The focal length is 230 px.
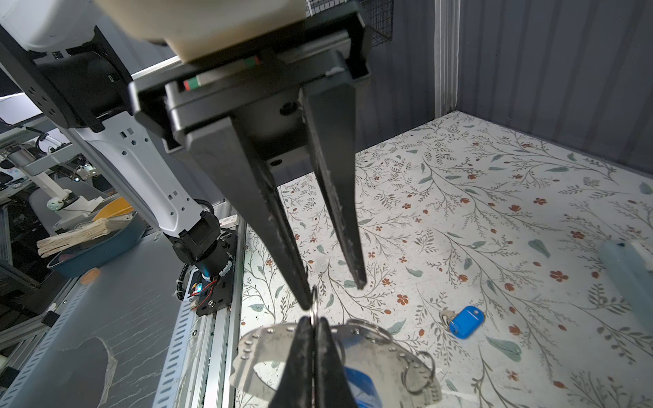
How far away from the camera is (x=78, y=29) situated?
215 millimetres

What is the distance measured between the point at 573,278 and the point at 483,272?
0.316 ft

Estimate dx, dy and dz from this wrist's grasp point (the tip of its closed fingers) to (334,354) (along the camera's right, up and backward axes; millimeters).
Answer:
(7, 4, 22)

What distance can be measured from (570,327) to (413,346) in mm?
174

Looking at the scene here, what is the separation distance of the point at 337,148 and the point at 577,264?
418 millimetres

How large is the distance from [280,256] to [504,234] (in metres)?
0.425

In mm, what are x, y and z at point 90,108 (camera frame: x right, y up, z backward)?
(-274, 103, -280)

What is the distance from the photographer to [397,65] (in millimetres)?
689

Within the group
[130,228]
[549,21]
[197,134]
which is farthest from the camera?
[130,228]

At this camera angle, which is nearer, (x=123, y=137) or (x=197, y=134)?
(x=197, y=134)

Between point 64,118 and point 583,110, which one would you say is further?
point 583,110

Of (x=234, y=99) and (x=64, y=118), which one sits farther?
(x=64, y=118)

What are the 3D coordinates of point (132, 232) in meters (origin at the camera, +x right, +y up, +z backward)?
(-0.565, -0.097, -0.709)

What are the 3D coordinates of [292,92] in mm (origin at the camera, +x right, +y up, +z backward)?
(-9, 39, -89)

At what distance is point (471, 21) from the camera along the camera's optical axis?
59.7 centimetres

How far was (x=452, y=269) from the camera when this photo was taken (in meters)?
0.354

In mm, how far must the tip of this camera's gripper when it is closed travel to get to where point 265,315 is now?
347

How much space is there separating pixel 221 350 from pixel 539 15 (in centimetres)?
83.5

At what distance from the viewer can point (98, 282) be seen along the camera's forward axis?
2.095ft

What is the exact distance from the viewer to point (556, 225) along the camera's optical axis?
1.159 ft

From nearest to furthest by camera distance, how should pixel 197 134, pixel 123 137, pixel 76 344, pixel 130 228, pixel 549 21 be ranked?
pixel 197 134, pixel 123 137, pixel 549 21, pixel 76 344, pixel 130 228

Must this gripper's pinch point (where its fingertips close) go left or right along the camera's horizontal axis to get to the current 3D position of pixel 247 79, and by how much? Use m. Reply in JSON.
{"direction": "left", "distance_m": 0.025}

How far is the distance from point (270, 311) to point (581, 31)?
719mm

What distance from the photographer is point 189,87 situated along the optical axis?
8.8cm

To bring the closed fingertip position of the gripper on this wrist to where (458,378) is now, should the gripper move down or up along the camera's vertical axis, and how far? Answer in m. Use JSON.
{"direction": "down", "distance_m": 0.142}

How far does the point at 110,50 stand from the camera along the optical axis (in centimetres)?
28.4

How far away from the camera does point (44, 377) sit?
0.450 m
